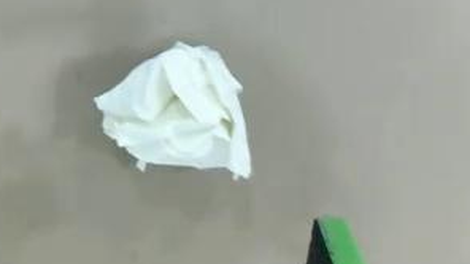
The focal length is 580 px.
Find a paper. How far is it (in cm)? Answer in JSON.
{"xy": [173, 113], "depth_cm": 19.8}
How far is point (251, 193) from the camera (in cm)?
22.5
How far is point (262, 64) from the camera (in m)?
0.220
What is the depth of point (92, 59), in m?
0.216
